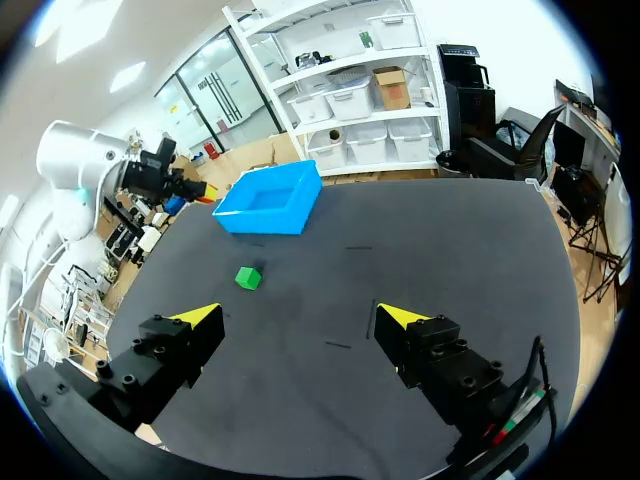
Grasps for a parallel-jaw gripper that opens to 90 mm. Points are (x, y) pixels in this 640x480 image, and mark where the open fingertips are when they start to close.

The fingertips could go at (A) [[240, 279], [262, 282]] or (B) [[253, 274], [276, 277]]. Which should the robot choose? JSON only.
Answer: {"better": "A", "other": "finger_hits_object"}

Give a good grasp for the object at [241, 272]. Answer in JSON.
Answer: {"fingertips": [[241, 292], [257, 268]]}

